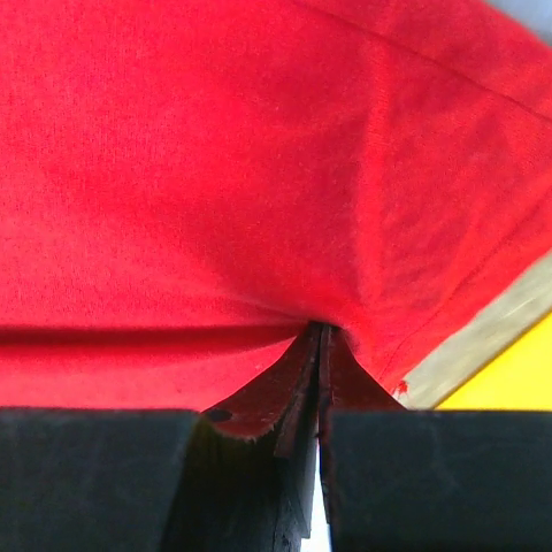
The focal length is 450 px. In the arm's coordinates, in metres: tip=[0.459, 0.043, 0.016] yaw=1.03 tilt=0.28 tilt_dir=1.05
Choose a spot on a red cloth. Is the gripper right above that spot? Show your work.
Red cloth: at (197, 177)
Spot straight below the gripper: (322, 329)
Offset right in the image ~ -0.024 m
Offset up in the image ~ 0.066 m
Image right, in the arm's axes = (cos(yaw), sin(yaw)) = (cos(1.03), sin(1.03)) = (0.515, 0.857)
Image up, in the arm's axes = (-sin(yaw), cos(yaw)) = (-0.857, 0.515)
Move = offset right * image right + offset up * image up = -0.024 * (0.515, 0.857) + 0.066 * (-0.857, 0.515) = (-0.069, 0.013) m
New position = tip + move = (0.459, 0.043) + (-0.069, 0.013) = (0.390, 0.056) m
Distance to move = sqrt((-0.069)**2 + 0.013**2) = 0.070 m
Lined up (within 0.02 m)? 0.070 >= 0.02, so no
